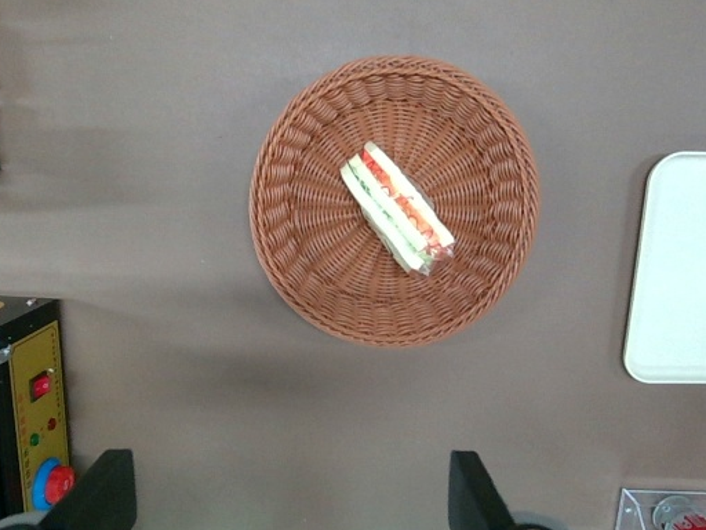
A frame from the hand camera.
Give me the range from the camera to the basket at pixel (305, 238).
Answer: around 59.5 centimeters
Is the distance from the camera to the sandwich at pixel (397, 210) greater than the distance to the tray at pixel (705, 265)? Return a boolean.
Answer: false
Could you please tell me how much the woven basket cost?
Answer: Sorry, I can't tell its price.
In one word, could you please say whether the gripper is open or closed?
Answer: Open
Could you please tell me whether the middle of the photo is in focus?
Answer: Yes, the middle of the photo looks reasonably sharp and clear.
